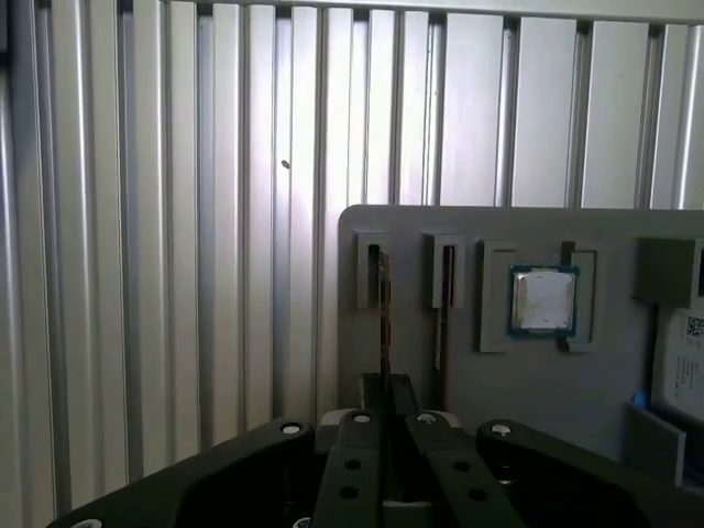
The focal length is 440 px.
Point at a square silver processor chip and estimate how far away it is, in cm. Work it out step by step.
Location: (543, 292)
Opposite edges: (542, 331), (545, 269)
Span in pixels = √((545 − 542)² + (331 − 269)²) = 62 px
Physical span ≈ 3.2 cm
Distance = focal length × physical span ÷ span in pixels = 440 × 3.2 ÷ 62 = 22.7 cm
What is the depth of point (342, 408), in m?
0.232
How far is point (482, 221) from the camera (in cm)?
22.3
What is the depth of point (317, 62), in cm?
22.2
